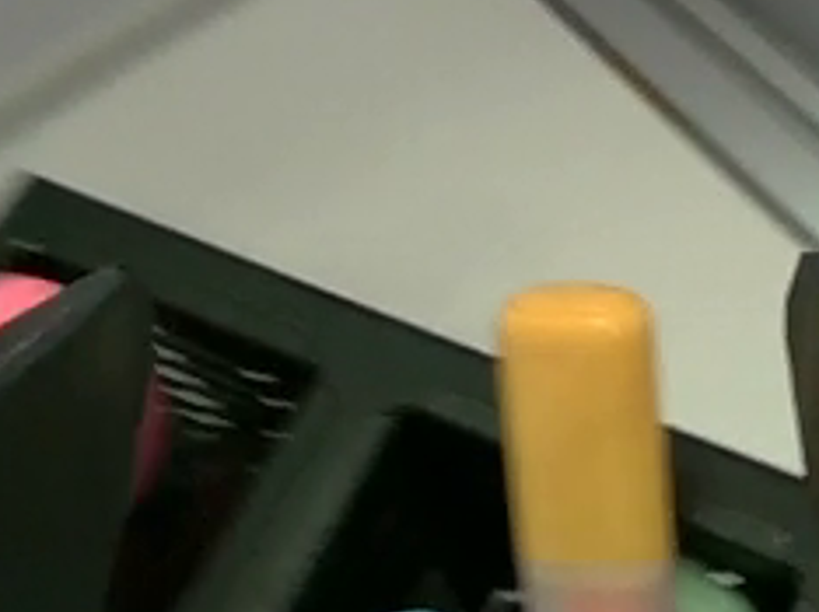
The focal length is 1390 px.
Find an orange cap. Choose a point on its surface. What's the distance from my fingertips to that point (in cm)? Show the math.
Where the fingertips would meet: at (465, 301), depth ≈ 14.9 cm
Orange cap: at (582, 424), depth ≈ 19.6 cm
Ahead = object depth - fingertip depth = 19.6 - 14.9 = 4.7 cm
Right of the fingertips ≈ 1.5 cm
Down from the fingertips ≈ 2.4 cm
Distance = √(ahead² + right² + down²) = √(4.7² + 1.5² + 2.4²) = 5.5 cm
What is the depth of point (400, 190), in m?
0.44
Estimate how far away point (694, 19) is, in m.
0.47
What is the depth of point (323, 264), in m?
0.42
